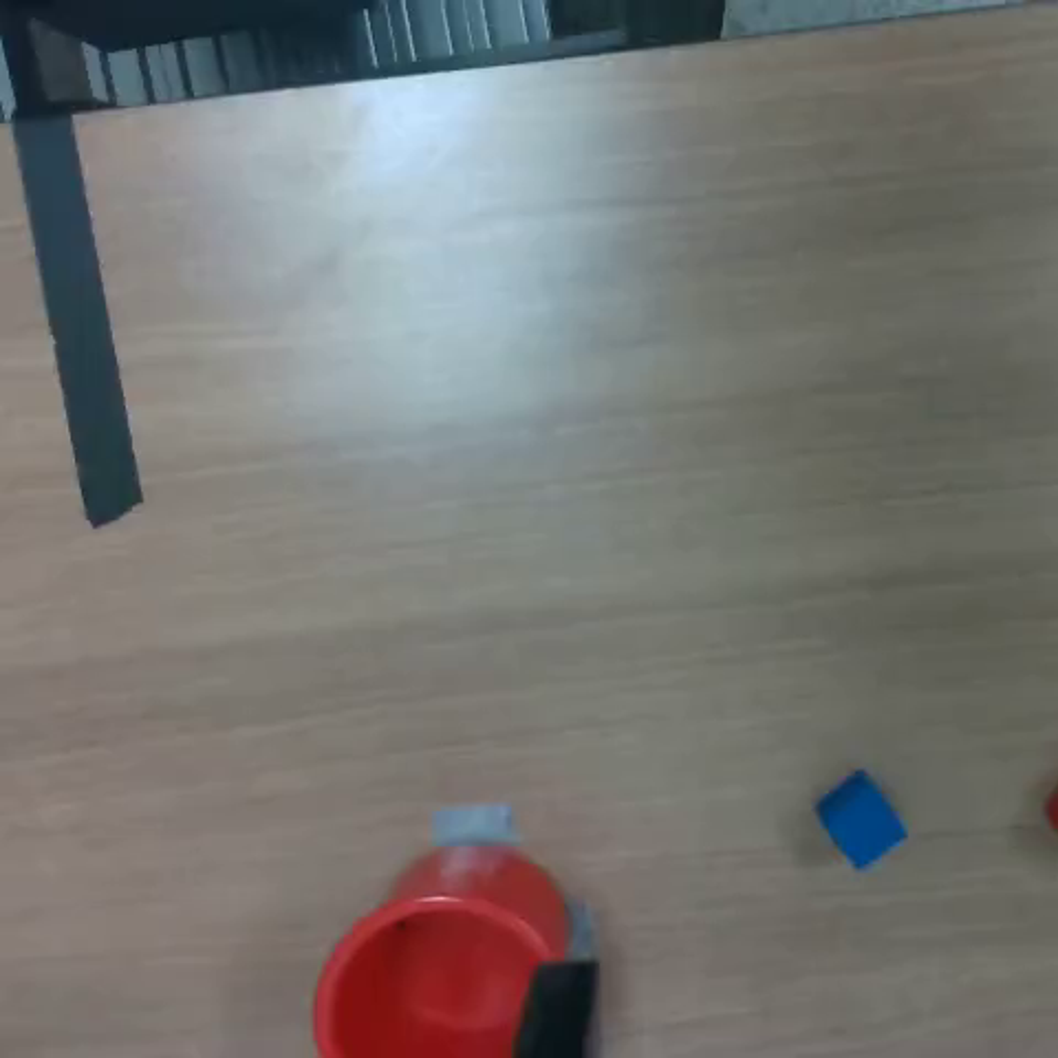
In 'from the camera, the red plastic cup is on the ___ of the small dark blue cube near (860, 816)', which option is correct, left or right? left
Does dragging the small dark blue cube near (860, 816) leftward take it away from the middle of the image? no
